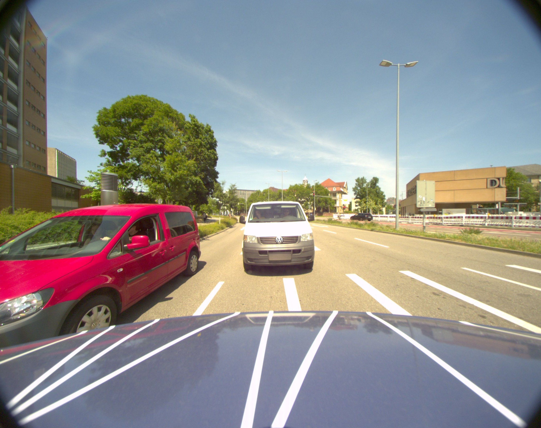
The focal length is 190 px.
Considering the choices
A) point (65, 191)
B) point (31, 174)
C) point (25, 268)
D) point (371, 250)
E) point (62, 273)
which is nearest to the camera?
point (62, 273)

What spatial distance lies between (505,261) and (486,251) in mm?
1277

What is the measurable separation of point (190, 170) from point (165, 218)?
21.5 ft

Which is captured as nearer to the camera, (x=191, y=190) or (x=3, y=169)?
(x=3, y=169)

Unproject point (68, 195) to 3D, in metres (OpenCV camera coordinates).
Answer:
(-22.79, -2.34, 21.35)

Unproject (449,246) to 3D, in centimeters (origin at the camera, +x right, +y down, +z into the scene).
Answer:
(779, 132, 832)

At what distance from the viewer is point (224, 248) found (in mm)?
9558

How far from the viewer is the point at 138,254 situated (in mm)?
2720

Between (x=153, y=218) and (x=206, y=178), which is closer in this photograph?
(x=153, y=218)

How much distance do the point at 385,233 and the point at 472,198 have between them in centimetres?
2527

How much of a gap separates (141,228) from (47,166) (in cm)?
5829

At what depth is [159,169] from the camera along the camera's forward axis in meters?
9.20

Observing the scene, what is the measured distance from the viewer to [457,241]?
30.6 ft

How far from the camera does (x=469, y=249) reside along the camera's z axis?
749 cm

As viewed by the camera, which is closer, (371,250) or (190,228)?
(190,228)

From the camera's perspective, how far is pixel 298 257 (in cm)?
432

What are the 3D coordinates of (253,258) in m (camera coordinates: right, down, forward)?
(-0.40, 0.96, 4.31)

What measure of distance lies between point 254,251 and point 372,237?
32.6 feet

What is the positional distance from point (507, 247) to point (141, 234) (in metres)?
12.3

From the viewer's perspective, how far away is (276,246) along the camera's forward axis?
4.49 meters

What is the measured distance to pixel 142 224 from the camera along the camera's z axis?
10.8 feet

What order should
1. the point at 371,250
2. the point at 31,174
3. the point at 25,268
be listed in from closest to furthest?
the point at 25,268, the point at 371,250, the point at 31,174

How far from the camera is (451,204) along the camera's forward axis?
1207 inches
